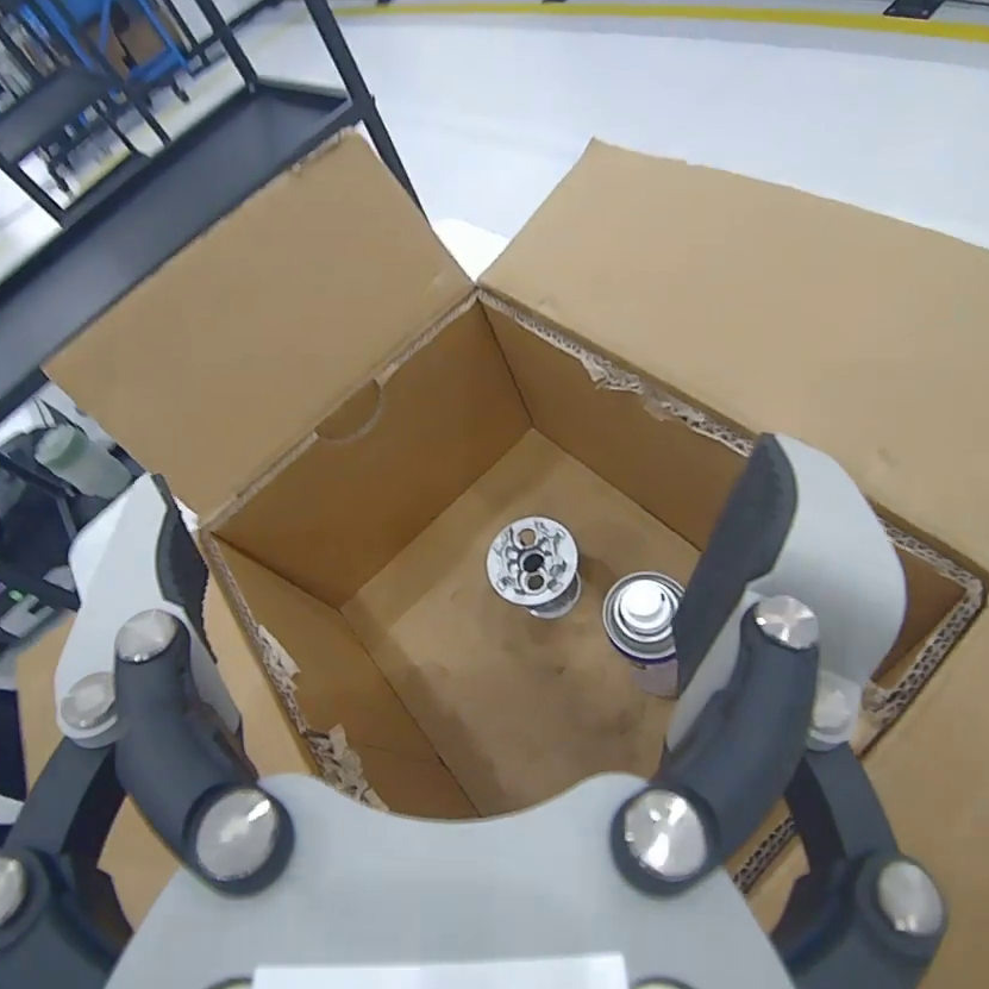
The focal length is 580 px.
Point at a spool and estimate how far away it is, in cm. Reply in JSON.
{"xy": [529, 562], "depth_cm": 37.3}
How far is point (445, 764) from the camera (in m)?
0.361
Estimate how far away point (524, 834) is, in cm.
6.1
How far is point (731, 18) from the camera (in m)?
1.876
